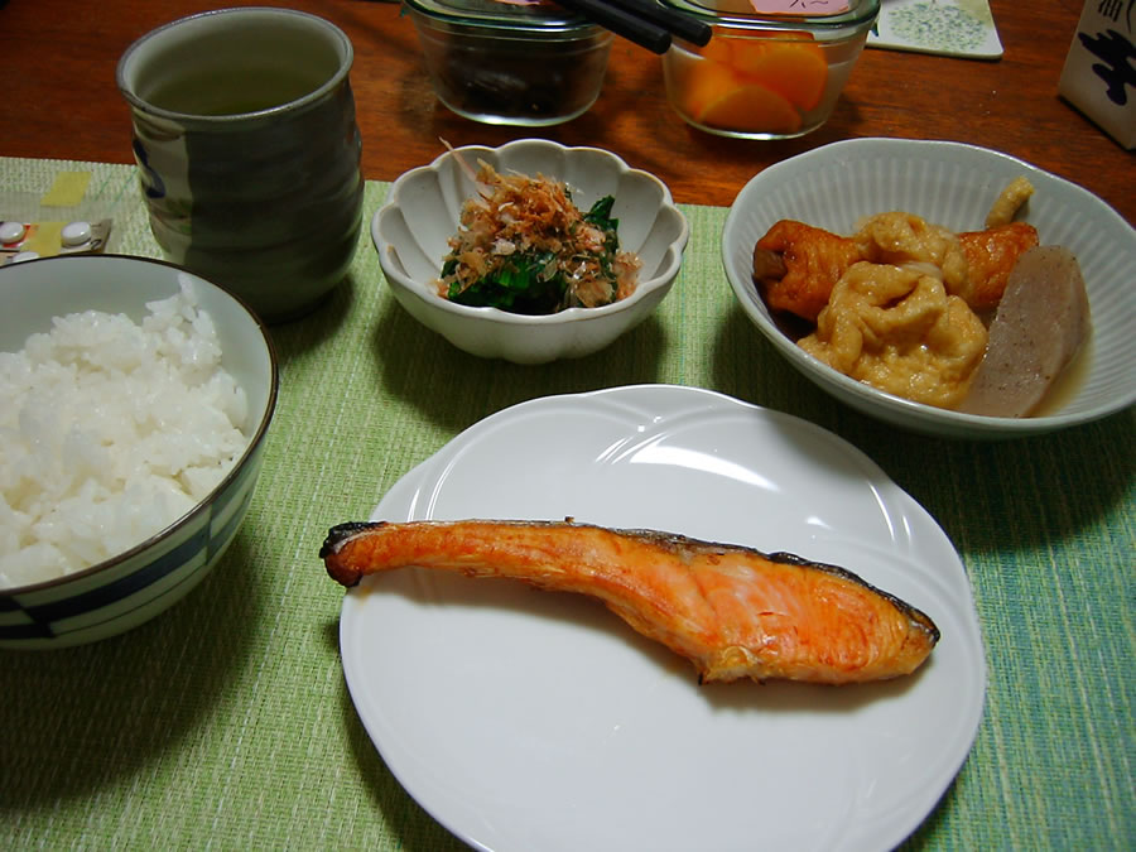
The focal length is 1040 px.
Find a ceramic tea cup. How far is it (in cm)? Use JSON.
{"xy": [249, 152], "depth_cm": 33.2}
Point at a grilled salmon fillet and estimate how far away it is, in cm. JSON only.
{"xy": [673, 595], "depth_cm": 28.8}
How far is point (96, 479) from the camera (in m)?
0.287
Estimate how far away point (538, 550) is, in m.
0.296
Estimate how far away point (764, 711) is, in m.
0.284
